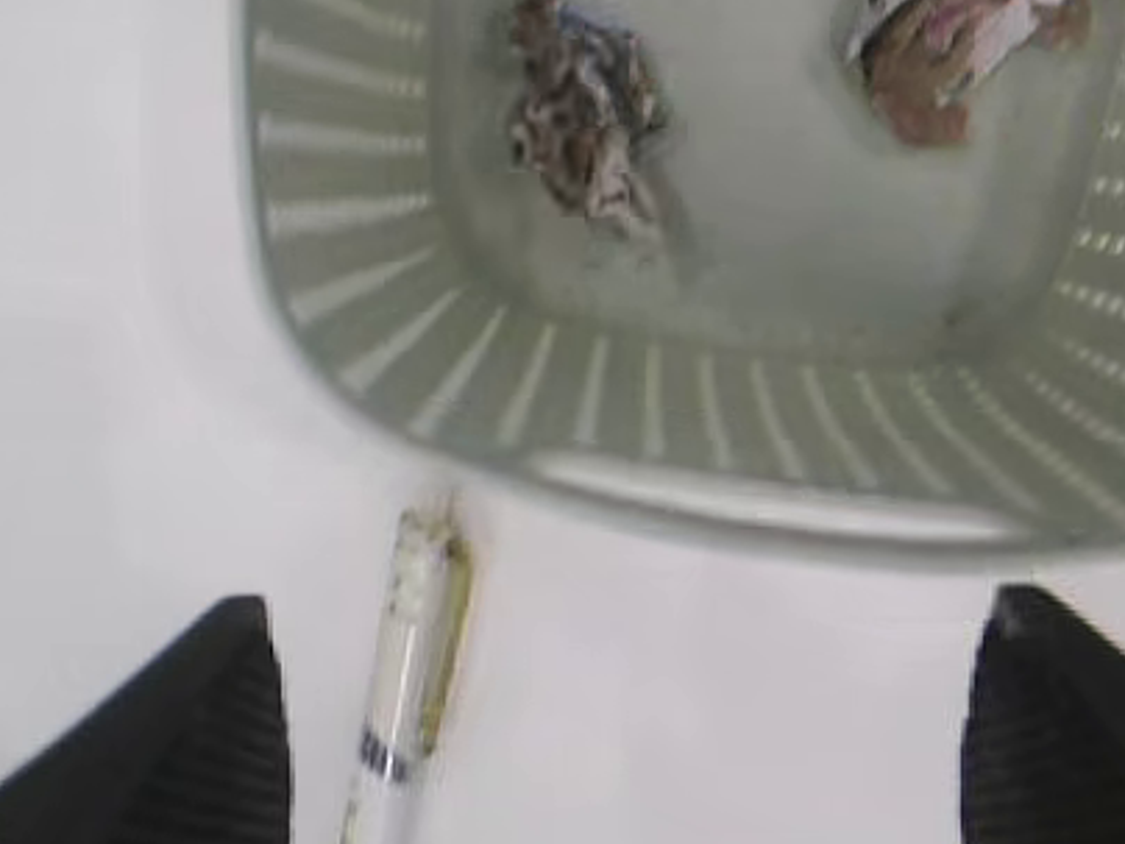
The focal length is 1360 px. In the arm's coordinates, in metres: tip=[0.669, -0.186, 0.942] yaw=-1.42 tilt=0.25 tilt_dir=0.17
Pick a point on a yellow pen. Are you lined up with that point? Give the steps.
Yellow pen: pixel (382, 775)
Going straight down, the gripper lands at: (614, 420)
Gap right in the picture: about -0.045 m
Gap up in the picture: about -0.080 m
Picture right, in the arm's axes = (cos(yaw), sin(yaw)) = (cos(-1.42), sin(-1.42)) = (0.150, -0.989)
Picture up, in the arm's axes = (-sin(yaw), cos(yaw)) = (0.989, 0.150)
Move = gap right * picture right + gap up * picture up = -0.045 * (0.150, -0.989) + (-0.080) * (0.989, 0.150) = (-0.086, 0.033) m
Goal = tip + move = (0.669, -0.186) + (-0.086, 0.033) = (0.583, -0.153) m
Length of the move = sqrt((-0.086)^2 + 0.033^2) = 0.092 m
Lined up (within 0.02 m)? 0.092 >= 0.02, so no
